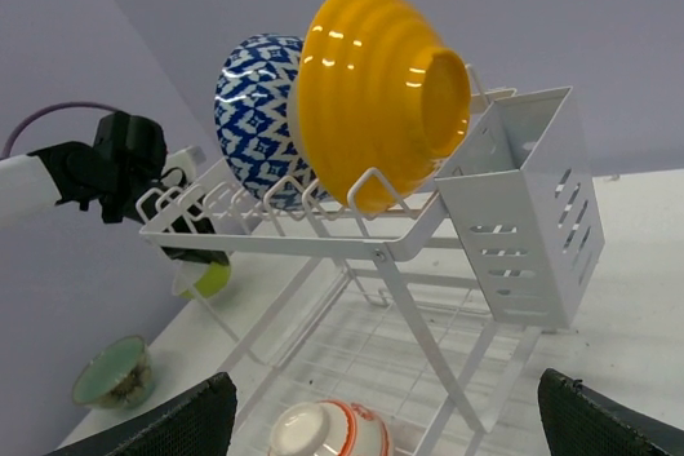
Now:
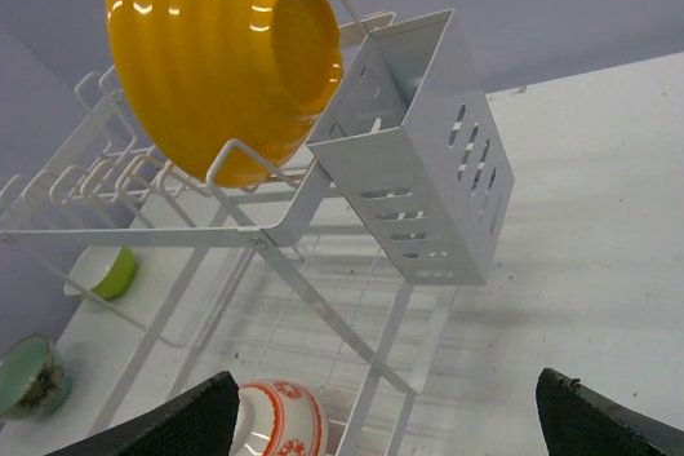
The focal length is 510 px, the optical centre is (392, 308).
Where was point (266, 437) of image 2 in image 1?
[335, 450]
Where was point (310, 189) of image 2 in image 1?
[429, 217]
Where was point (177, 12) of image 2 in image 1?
[352, 67]
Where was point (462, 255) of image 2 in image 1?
[552, 297]
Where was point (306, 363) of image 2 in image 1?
[377, 397]
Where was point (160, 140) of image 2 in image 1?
[316, 161]
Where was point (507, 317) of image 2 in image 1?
hidden
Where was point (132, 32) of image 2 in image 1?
[316, 79]
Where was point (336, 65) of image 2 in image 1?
[464, 121]
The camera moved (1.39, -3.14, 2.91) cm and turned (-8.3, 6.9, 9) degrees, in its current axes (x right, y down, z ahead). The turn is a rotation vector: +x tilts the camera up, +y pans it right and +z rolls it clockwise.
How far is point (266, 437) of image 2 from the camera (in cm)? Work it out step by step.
Same point in image 1: (335, 450)
Lens distortion: small
Corrected for the turn = (335, 450) rotated by (8.3, -6.9, -9) degrees = (292, 387)
Shift in y = 387 − 437 = -50 px
Pixels from centre = 387 − 308 = 79 px
Depth = (focal length × move down − pixels from centre × move ahead) / shift = (510 × (-3.14) − 79 × 2.91) / (-50) = (-1601.4 − 229.89) / (-50) = -1831.29 / (-50) = 36.6 cm
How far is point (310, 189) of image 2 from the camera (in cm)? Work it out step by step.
Same point in image 1: (429, 217)
Lens distortion: small
Corrected for the turn = (429, 217) rotated by (8.3, -6.9, -9) degrees = (347, 138)
Shift in y = 138 − 189 = -51 px
Pixels from centre = 138 − 308 = -170 px
Depth = (focal length × move down − pixels from centre × move ahead) / shift = (510 × (-3.14) − (-170) × 2.91) / (-51) = (-1601.4 − (-494.7)) / (-51) = -1106.7 / (-51) = 21.7 cm
